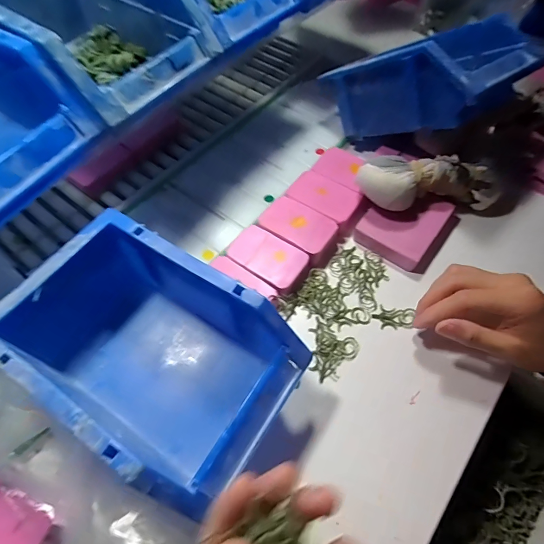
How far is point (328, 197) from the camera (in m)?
0.372
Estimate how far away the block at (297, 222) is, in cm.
36.5
